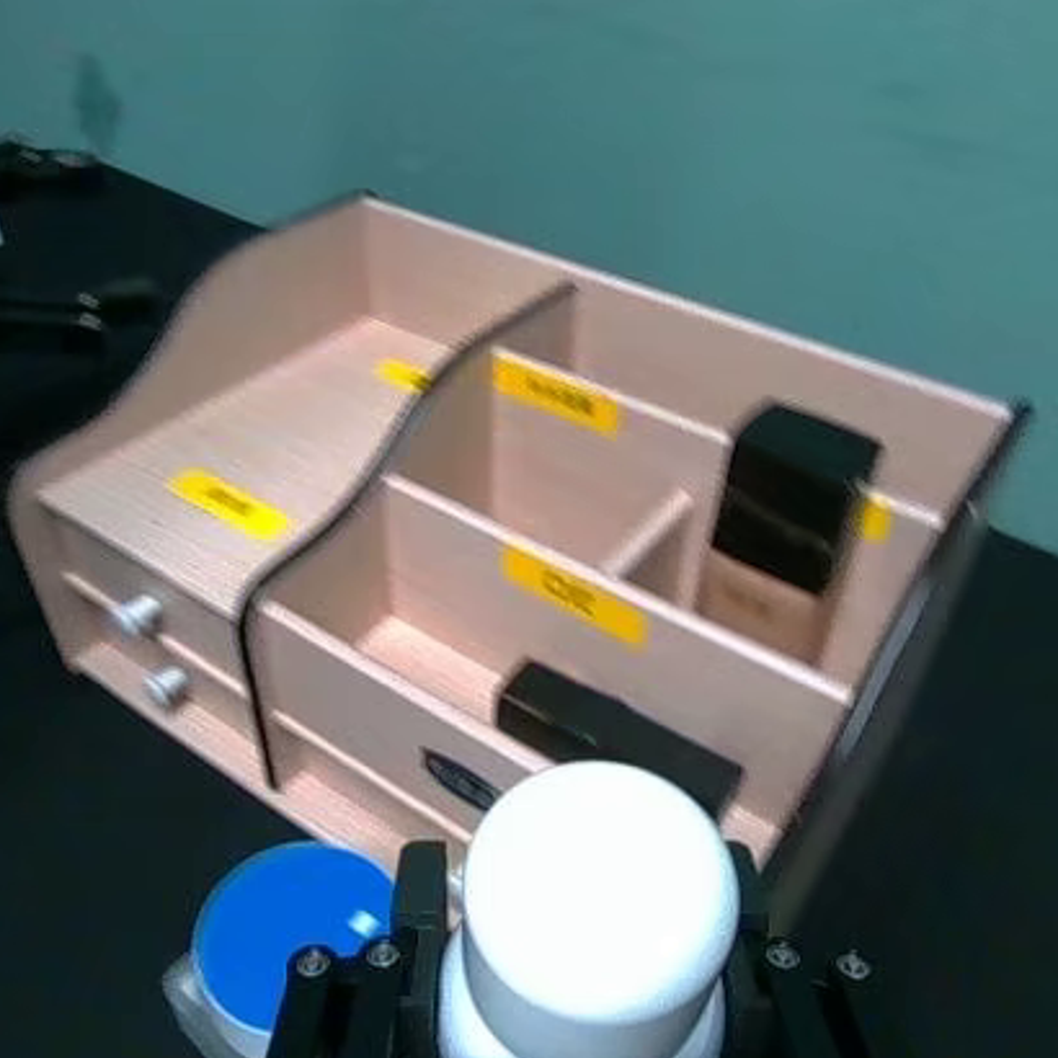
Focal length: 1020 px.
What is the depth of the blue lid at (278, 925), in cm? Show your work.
Actual span ≈ 5.0 cm
Edge pixels: (204, 987), (361, 858)
Apparent span = √((361 − 204)² + (987 − 858)²) = 203 px
Depth = focal length × actual span ÷ apparent span = 1020 × 5.0 ÷ 203 = 25.1 cm
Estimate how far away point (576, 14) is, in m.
0.51
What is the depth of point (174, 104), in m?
0.74
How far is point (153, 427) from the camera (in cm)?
38.2
